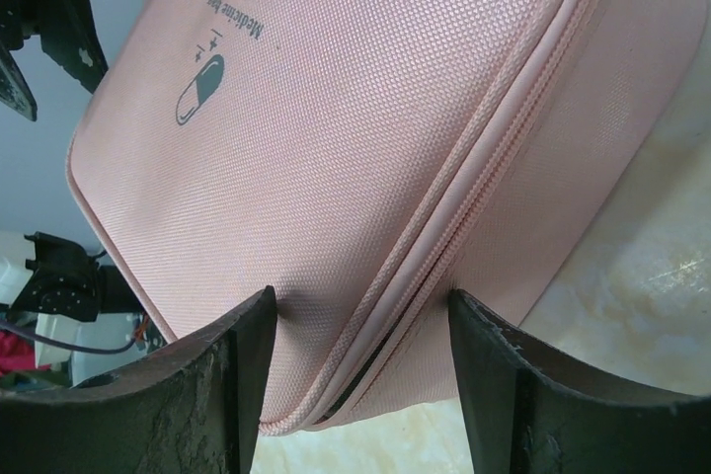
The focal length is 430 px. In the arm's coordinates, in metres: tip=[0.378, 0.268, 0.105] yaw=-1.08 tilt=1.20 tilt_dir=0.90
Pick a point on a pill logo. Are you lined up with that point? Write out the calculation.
Pill logo: pixel (202, 86)
Going straight down, the gripper lands at: (362, 298)
Gap right in the image ~ -0.066 m
Gap up in the image ~ 0.092 m
Image right, in the arm's axes = (cos(yaw), sin(yaw)) = (cos(-1.08), sin(-1.08)) = (0.471, -0.882)
Image up, in the arm's axes = (-sin(yaw), cos(yaw)) = (0.882, 0.471)
Move = gap right * image right + gap up * image up = -0.066 * (0.471, -0.882) + 0.092 * (0.882, 0.471) = (0.050, 0.102) m
New position = tip + move = (0.378, 0.268) + (0.050, 0.102) = (0.428, 0.370) m
Length of the move = sqrt(0.050**2 + 0.102**2) = 0.114 m
Lined up (within 0.02 m)? 0.114 >= 0.02, so no
